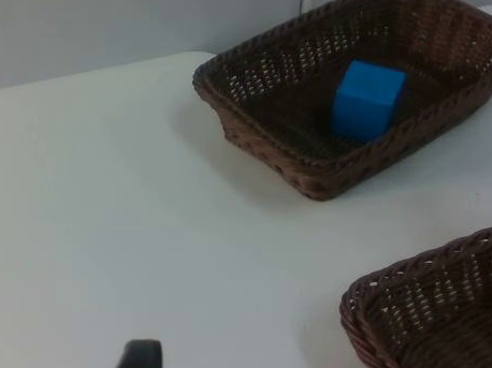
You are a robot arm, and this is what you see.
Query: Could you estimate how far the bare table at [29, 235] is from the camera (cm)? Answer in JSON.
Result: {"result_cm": 59.8}
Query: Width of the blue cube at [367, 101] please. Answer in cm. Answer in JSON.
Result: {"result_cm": 5.2}
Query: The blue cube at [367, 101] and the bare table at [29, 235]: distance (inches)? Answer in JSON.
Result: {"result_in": 12.8}
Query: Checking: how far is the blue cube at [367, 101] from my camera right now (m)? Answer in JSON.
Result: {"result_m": 0.584}
